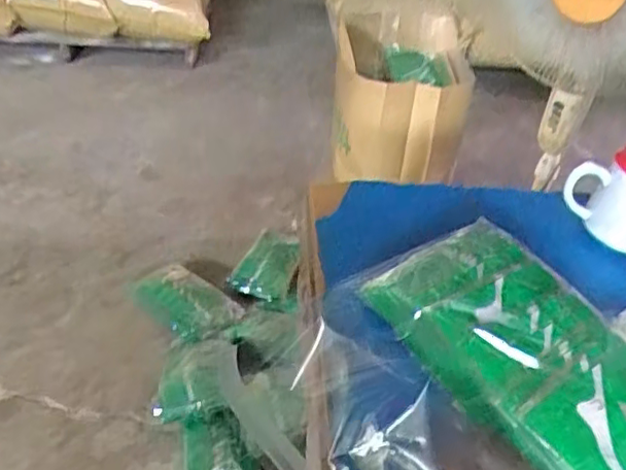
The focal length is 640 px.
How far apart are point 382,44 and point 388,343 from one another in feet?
2.648

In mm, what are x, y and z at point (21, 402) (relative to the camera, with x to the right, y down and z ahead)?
(-585, 336, 1317)

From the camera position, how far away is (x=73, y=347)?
4.414ft

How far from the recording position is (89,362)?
4.288 ft

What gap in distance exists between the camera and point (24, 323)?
4.641ft

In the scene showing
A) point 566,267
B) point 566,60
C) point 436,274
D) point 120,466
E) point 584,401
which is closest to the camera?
point 584,401

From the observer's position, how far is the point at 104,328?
4.466 ft

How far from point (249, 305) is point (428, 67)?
0.673m

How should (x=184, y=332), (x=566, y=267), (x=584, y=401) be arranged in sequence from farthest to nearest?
(x=184, y=332), (x=566, y=267), (x=584, y=401)

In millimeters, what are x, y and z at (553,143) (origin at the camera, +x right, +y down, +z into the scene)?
(448, -170, 1178)

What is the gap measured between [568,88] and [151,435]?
3.338 feet

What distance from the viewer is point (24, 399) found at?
1.322m

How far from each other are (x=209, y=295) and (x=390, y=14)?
0.762 metres

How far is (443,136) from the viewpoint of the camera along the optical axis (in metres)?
1.135

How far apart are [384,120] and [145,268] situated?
713 millimetres

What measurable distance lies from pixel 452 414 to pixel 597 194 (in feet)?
1.000

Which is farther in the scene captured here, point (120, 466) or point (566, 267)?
point (120, 466)

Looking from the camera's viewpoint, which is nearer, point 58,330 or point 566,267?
point 566,267

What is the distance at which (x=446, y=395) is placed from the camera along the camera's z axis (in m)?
0.491

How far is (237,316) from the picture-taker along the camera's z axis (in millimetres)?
1483

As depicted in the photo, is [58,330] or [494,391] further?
[58,330]

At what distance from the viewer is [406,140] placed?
1.104 m

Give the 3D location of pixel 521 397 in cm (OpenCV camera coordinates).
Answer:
(15.3, 11.9, 46.4)
